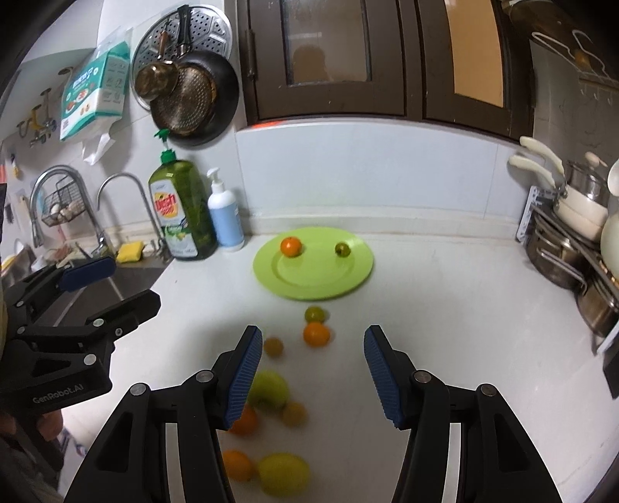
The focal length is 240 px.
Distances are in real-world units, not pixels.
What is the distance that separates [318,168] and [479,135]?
0.404 metres

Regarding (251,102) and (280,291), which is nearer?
(280,291)

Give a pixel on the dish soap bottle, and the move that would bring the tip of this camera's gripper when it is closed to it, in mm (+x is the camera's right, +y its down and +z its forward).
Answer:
[186,209], offset (-254, -150, 293)

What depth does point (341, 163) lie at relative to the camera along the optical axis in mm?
463

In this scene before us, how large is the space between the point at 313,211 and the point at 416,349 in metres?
0.366

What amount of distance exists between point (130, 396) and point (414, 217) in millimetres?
557

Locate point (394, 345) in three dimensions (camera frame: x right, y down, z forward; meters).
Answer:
(0.112, 0.108, 0.300)

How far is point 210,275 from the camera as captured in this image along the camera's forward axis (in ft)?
1.480

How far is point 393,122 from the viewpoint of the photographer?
1.350 feet

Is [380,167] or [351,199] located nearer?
[380,167]

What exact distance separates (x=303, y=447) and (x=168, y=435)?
16.9cm

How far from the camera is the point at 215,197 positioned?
441mm

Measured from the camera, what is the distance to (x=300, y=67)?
1.312ft

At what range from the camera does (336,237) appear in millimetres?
503

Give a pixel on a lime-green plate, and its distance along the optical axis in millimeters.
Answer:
(348,279), 395 millimeters

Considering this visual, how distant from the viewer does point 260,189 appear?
516mm

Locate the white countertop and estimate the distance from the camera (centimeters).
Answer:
[445, 310], 33.7 centimeters

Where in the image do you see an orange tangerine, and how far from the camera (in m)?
(290, 247), 0.455 m

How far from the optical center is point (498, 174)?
16.08 inches

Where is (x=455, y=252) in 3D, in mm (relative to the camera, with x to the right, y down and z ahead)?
(316, -31, 460)

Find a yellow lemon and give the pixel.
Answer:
(284, 474)

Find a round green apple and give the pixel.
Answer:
(269, 389)

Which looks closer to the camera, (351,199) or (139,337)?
(139,337)
